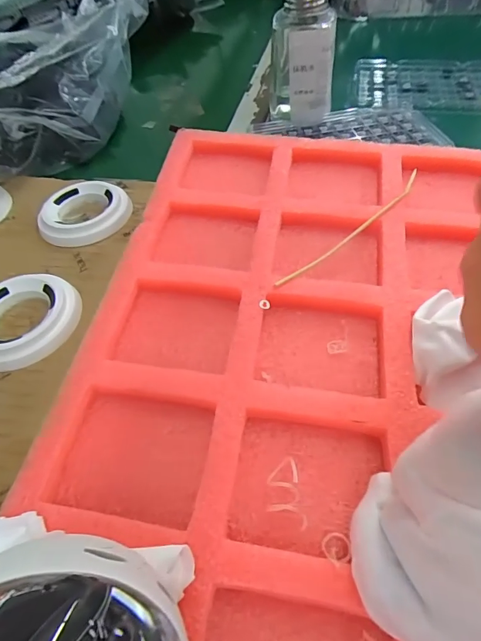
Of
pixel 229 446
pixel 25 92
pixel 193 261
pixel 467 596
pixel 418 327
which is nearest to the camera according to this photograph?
pixel 467 596

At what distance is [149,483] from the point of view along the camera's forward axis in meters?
0.17

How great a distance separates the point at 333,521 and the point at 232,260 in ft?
0.49

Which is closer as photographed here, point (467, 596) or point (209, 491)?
point (467, 596)

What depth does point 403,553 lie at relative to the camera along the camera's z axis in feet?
0.41

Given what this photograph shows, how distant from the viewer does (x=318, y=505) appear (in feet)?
0.53

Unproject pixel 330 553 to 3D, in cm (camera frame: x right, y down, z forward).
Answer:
(3.4, 8.9, 14.5)

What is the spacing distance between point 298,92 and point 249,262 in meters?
0.23

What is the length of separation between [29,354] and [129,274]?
0.243 feet

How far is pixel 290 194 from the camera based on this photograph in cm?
26.4

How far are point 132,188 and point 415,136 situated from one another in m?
0.26

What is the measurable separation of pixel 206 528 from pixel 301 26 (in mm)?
382

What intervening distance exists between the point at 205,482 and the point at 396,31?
2.337 feet

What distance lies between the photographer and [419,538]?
11.8 cm

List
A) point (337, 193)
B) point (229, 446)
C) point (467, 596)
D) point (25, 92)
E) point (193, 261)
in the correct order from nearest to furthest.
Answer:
point (467, 596), point (229, 446), point (193, 261), point (337, 193), point (25, 92)

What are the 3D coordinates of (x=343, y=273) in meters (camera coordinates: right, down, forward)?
(0.063, -0.029, 0.235)

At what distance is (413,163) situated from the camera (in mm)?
281

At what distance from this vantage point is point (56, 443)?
6.92 inches

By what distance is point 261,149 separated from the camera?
0.30 metres

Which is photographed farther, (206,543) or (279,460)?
(279,460)

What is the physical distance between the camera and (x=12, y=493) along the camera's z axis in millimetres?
161

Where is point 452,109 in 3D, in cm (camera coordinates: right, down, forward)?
(21.9, -21.8, 39.6)

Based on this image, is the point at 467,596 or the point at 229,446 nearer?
the point at 467,596
